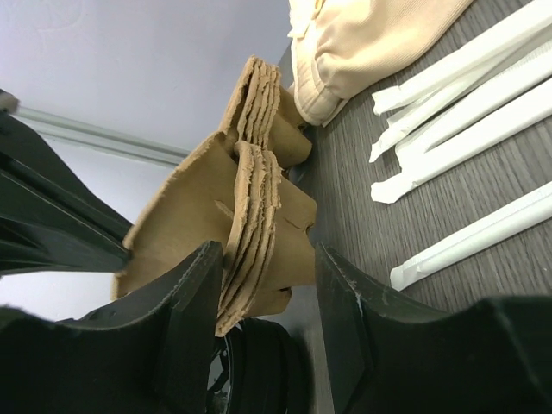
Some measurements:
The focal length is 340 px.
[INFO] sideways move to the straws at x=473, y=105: 8 cm to the right
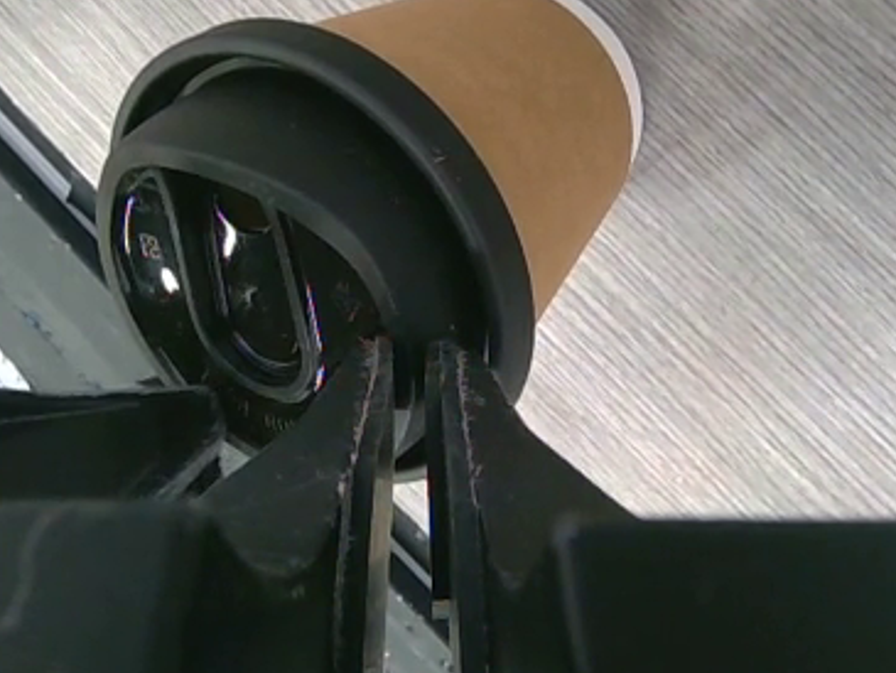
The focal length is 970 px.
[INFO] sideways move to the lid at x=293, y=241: 2 cm to the left
